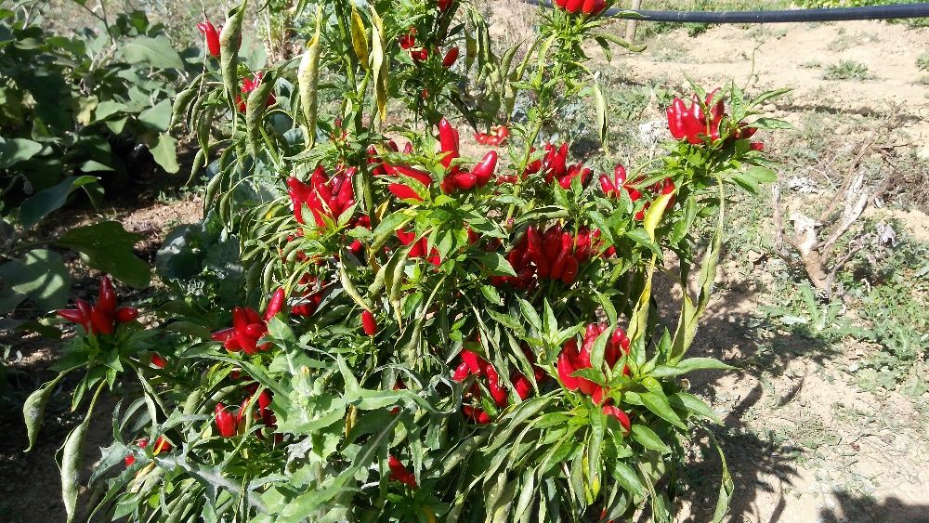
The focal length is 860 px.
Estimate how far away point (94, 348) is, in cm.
72.7
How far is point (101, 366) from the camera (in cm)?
73.6
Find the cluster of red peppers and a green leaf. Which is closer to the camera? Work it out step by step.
Cluster of red peppers: pixel (549, 255), depth ≈ 82.8 cm
Green leaf: pixel (110, 251), depth ≈ 110.9 cm
Compare the depths: 82.8 < 110.9
Answer: cluster of red peppers
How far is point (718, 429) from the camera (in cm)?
128.9
